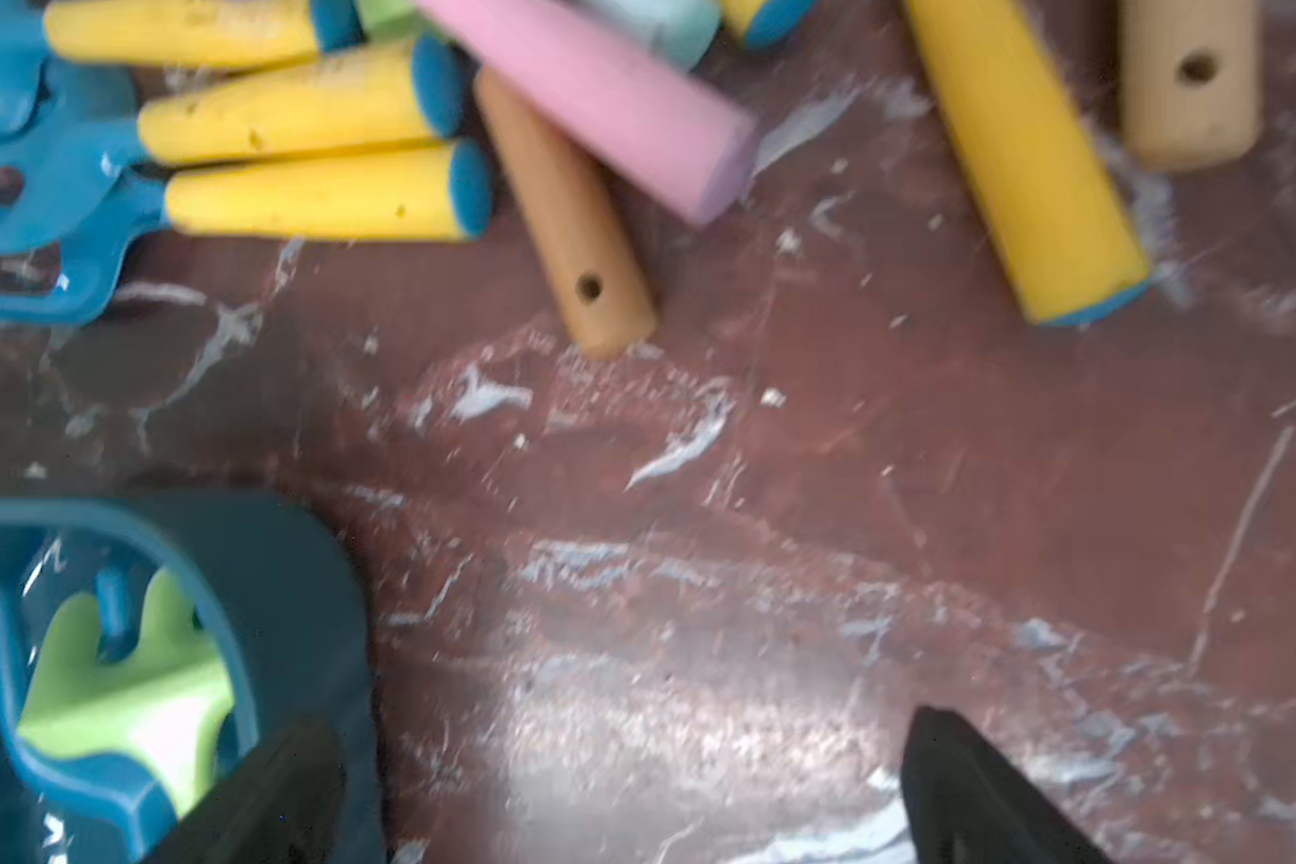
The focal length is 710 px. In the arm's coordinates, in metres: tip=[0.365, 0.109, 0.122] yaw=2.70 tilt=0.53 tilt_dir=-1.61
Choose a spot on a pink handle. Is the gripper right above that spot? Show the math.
Pink handle: pixel (575, 70)
Spot straight below the gripper: (704, 539)
Error right in the image ≈ -0.025 m
Error up in the image ≈ 0.110 m
Image right, in the arm's axes = (cos(yaw), sin(yaw)) = (cos(2.70), sin(2.70)) = (-0.904, 0.427)
Image up, in the arm's axes = (-sin(yaw), cos(yaw)) = (-0.427, -0.904)
Move = error right × image right + error up × image up = -0.025 × (-0.904, 0.427) + 0.110 × (-0.427, -0.904) = (-0.024, -0.110) m
New position = tip + move = (0.365, 0.109) + (-0.024, -0.110) = (0.341, -0.001) m
Length of the move = √((-0.024)² + (-0.110)²) = 0.113 m
Lined up (within 0.02 m)? 0.113 ≥ 0.02, so no
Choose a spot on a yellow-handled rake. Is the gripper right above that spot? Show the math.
Yellow-handled rake: pixel (1006, 122)
Spot straight below the gripper: (704, 539)
Error right in the image ≈ 0.071 m
Error up in the image ≈ 0.099 m
Image right, in the arm's axes = (cos(yaw), sin(yaw)) = (cos(2.70), sin(2.70)) = (-0.904, 0.427)
Image up, in the arm's axes = (-sin(yaw), cos(yaw)) = (-0.427, -0.904)
Move = error right × image right + error up × image up = 0.071 × (-0.904, 0.427) + 0.099 × (-0.427, -0.904) = (-0.106, -0.059) m
New position = tip + move = (0.365, 0.109) + (-0.106, -0.059) = (0.259, 0.050) m
Length of the move = √((-0.106)² + (-0.059)²) = 0.121 m
Lined up (within 0.02 m)? 0.121 ≥ 0.02, so no
